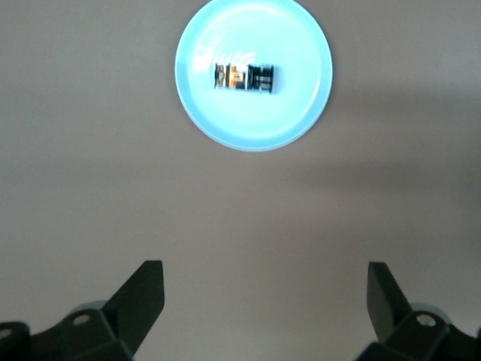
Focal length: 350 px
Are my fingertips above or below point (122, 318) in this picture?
The fingertips appear above point (122, 318) in the picture.
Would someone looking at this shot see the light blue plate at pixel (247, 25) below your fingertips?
No.
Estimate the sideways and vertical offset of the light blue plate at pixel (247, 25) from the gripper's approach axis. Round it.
It's 4 cm to the left and 19 cm up.
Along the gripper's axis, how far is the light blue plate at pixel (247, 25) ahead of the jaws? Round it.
About 26 cm.
